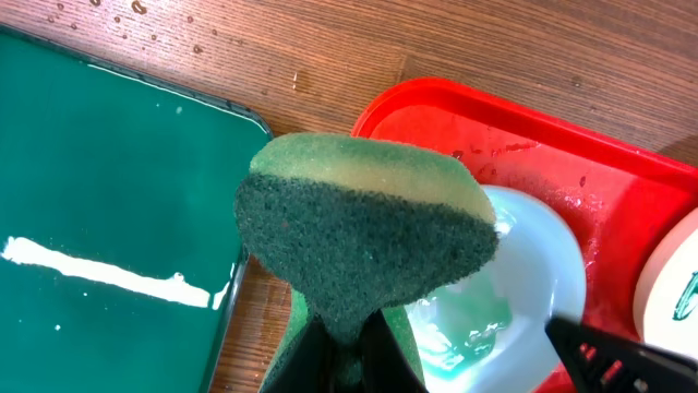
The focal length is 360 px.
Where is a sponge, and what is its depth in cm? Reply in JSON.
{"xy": [364, 212], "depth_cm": 6.8}
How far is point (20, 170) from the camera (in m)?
0.21
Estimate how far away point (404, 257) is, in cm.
7.0
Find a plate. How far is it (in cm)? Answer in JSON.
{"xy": [478, 320], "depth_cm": 26.1}
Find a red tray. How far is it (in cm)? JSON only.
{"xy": [618, 190], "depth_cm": 24.9}
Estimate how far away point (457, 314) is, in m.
0.26
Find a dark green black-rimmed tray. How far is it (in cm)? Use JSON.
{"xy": [129, 149], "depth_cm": 21.0}
